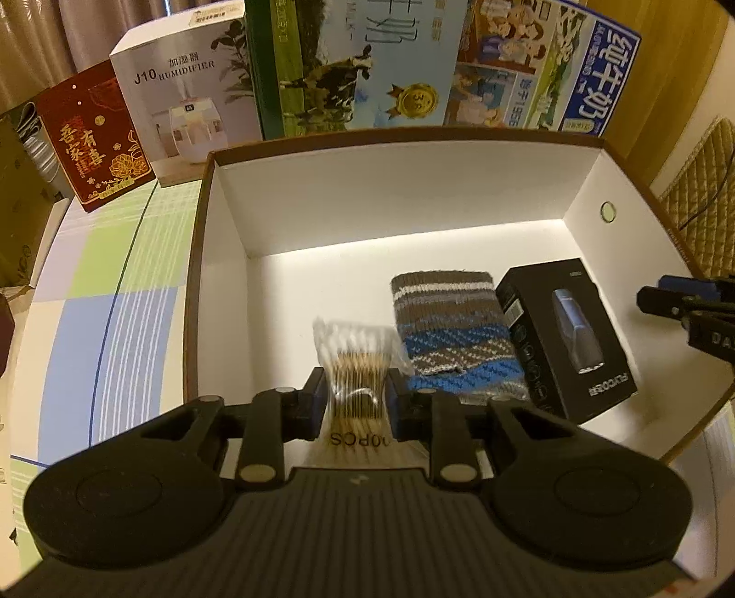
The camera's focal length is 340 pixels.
Input: At what distance from the camera does the surface at [121, 406] appear? In cm, please. Reply in plain English.
Output: From the viewpoint of this photo, the surface at [121, 406] is 21.6 cm away.
Input: Could you tell me how far apart the surface at [564, 343] and the surface at [245, 32] really are? In cm, please. Reply in plain English.
Output: A string stretched from the surface at [564, 343] to the surface at [245, 32] would measure 35.4 cm.
Input: How far is the surface at [422, 302] from me, looking through this camera? In cm, please. Reply in plain English.
Output: The depth at the surface at [422, 302] is 24.8 cm.
Input: Please compute the straight-line distance between the surface at [422, 302] and the surface at [580, 359]. In cm, please. Reply in plain English.
Output: Taking depth into account, the surface at [422, 302] and the surface at [580, 359] are 12.5 cm apart.
Input: For the surface at [535, 106] and the surface at [580, 359], whose distance to the camera is larger? Reply in plain English.
Output: In terms of distance to the camera, between the surface at [535, 106] and the surface at [580, 359] the larger belongs to the surface at [535, 106].
